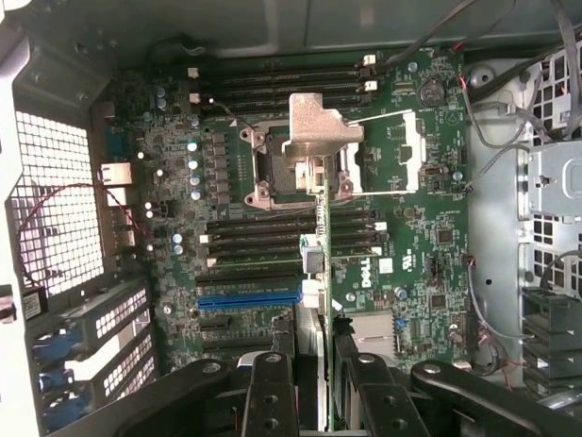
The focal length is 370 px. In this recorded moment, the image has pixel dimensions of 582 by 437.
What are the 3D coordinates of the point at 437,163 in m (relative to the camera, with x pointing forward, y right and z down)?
(0.321, 0.127, -0.047)

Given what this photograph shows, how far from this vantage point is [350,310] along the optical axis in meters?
0.33

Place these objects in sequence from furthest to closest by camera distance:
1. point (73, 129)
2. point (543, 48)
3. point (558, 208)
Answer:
point (543, 48)
point (73, 129)
point (558, 208)

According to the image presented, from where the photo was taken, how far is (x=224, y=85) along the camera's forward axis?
1.030 feet

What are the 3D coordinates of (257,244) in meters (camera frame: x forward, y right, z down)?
(0.322, -0.029, 0.023)

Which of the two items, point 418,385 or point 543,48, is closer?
point 418,385

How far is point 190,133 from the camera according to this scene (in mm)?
319

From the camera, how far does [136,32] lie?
0.846ft

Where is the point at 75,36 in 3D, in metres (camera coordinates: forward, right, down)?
(0.225, -0.131, -0.111)

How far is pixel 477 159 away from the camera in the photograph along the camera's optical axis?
0.33 meters

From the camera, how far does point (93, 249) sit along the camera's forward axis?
11.06 inches

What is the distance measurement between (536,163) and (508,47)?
0.455 feet

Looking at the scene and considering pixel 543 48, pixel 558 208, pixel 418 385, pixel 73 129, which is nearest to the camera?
pixel 418 385

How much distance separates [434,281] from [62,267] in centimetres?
29.2

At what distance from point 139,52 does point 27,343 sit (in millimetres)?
219

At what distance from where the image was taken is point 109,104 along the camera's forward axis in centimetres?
29.4

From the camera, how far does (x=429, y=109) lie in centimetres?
31.8

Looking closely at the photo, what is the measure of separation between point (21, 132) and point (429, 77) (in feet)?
0.98

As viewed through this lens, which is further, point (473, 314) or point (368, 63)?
point (473, 314)

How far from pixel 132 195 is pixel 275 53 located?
0.17 m

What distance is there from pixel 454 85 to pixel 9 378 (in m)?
0.36

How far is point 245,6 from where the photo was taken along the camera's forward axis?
9.25 inches

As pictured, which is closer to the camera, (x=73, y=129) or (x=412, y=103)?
(x=73, y=129)
